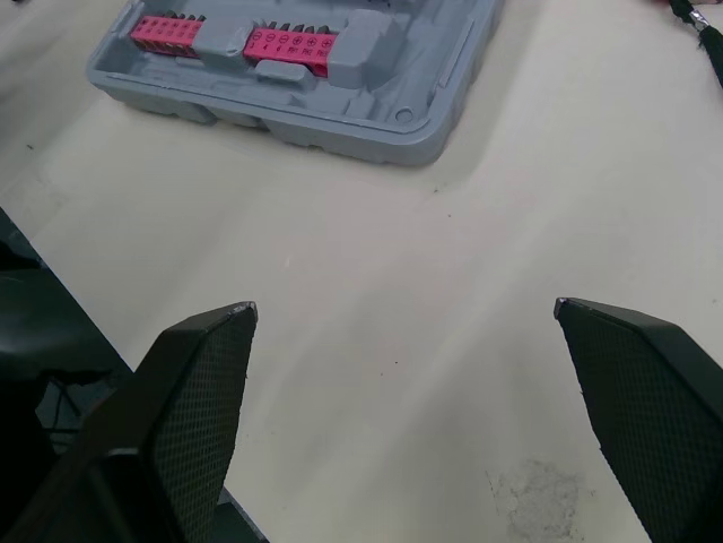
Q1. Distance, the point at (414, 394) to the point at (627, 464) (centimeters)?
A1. 8.0cm

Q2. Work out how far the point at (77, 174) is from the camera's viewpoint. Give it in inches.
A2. 9.2in

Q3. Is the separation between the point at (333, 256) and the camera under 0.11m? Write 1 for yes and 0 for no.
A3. 0

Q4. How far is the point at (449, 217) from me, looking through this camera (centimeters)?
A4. 17.0cm

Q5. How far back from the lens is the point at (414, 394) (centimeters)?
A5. 15.0cm

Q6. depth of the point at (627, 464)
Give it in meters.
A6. 0.076m

